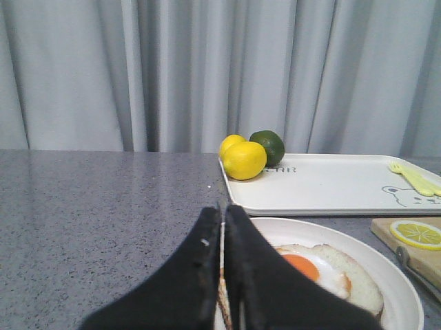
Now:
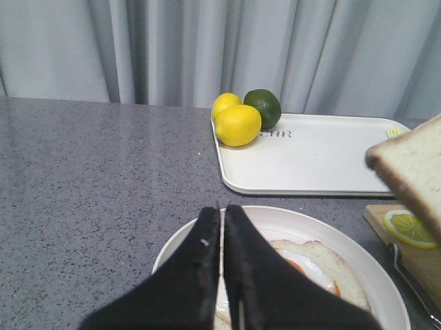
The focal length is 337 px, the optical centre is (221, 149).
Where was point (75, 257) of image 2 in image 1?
[94, 267]
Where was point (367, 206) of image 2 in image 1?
[373, 220]
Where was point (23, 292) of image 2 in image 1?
[45, 295]
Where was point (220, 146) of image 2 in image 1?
[228, 179]
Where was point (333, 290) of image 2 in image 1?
[344, 280]
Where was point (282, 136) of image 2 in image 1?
[287, 171]
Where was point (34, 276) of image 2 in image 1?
[55, 282]
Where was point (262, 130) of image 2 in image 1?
[267, 166]
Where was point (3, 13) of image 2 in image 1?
[32, 75]
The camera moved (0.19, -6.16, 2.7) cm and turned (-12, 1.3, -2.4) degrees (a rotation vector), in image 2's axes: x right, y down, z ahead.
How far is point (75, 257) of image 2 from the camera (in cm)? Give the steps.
In image 1: (94, 267)
Lens distortion: small
Corrected for the turn = (94, 267) rotated by (12, -1.3, 2.4) degrees = (88, 188)
Parallax in y = 188 − 257 = -69 px
Pixels from centre = 188 − 149 = 39 px
Depth = (focal length × move down − pixels from centre × move ahead) ÷ parallax = (337 × (-6.16) − 39 × 2.7) ÷ (-69) = (-2075.92 − 105.3) ÷ (-69) = -2181.22 ÷ (-69) = 31.6 cm
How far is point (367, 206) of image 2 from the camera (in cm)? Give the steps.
In image 1: (373, 220)
Lens distortion: small
Corrected for the turn = (373, 220) rotated by (12, -1.3, 2.4) degrees = (359, 154)
Parallax in y = 154 − 206 = -52 px
Pixels from centre = 154 − 149 = 5 px
Depth = (focal length × move down − pixels from centre × move ahead) ÷ parallax = (337 × (-6.16) − 5 × 2.7) ÷ (-52) = (-2075.92 − 13.5) ÷ (-52) = -2089.42 ÷ (-52) = 40.2 cm
